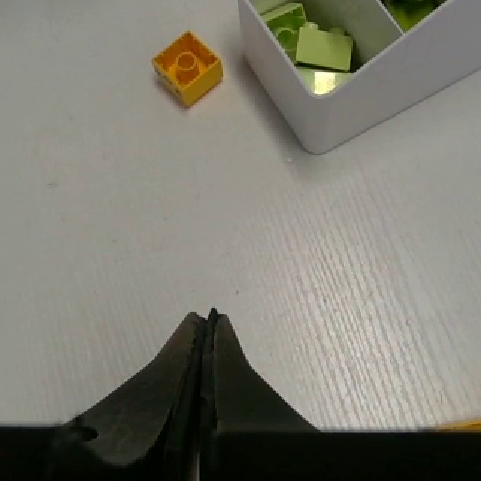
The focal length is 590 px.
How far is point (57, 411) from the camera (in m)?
0.34
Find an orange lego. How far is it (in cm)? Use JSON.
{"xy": [190, 67], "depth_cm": 37.6}
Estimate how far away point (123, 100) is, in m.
0.39
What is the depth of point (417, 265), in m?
0.34
